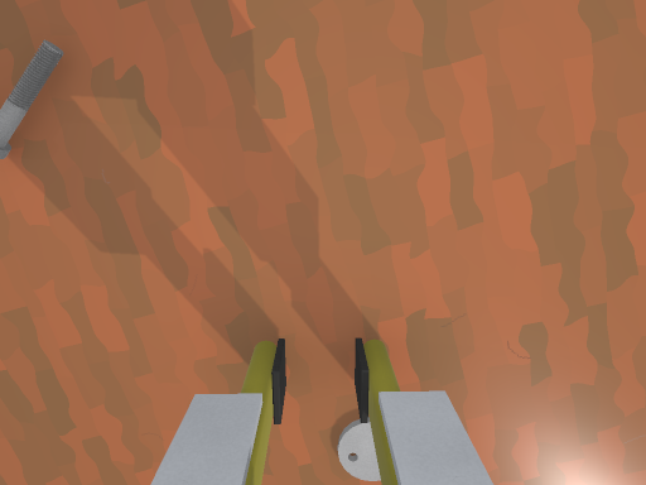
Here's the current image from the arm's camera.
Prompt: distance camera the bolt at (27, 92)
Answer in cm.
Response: It's about 12.2 centimetres away.

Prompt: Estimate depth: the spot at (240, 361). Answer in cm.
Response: 15.0 centimetres.

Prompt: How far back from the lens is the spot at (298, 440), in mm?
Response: Looks like 157 millimetres.

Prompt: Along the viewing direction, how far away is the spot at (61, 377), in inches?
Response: Maybe 6.0 inches.

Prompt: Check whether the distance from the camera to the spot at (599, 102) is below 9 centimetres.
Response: No

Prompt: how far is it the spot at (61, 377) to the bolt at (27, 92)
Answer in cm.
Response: Around 10.5 centimetres.

